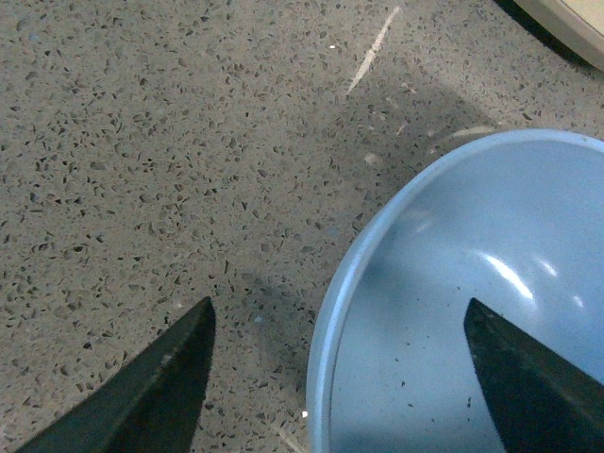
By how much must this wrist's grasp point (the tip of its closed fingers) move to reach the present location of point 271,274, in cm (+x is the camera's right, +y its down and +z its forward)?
(-1.9, -0.7, 2.9)

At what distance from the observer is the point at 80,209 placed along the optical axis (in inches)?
4.66

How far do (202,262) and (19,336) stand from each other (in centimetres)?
5.6

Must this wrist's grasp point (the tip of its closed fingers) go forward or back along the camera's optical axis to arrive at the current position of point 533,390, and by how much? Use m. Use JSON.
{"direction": "back", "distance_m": 0.027}

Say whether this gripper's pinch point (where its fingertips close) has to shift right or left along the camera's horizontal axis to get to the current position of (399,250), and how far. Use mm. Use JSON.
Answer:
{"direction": "right", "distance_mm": 26}

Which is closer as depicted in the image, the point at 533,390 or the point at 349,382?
the point at 533,390

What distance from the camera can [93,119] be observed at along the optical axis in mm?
123

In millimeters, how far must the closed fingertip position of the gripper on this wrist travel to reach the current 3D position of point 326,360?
29

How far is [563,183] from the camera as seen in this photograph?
0.373 feet

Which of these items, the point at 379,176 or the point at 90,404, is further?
the point at 379,176

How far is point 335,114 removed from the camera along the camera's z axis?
14.7 centimetres

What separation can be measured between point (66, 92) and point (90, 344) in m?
0.081

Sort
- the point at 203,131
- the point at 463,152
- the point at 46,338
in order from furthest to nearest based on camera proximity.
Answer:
the point at 203,131, the point at 46,338, the point at 463,152

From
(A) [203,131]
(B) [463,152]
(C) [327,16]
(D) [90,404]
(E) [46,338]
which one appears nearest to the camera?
(D) [90,404]

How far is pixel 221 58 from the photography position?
13.8 centimetres

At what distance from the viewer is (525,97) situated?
175 millimetres

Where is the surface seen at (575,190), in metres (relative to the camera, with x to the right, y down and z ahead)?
(0.084, -0.013, 0.115)

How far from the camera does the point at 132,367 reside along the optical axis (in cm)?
7.2

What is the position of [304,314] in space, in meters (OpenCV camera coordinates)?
(0.001, 0.029, 0.132)

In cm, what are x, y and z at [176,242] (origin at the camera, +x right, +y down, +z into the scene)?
(-4.1, 0.3, 12.4)

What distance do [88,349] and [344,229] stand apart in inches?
3.65

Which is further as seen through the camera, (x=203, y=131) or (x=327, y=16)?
(x=327, y=16)

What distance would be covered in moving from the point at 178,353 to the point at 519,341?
0.072m

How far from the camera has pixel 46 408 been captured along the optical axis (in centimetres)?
10.8

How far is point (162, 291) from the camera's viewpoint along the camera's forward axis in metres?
0.121

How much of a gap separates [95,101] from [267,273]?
0.267 feet

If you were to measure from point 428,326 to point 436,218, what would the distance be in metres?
0.040
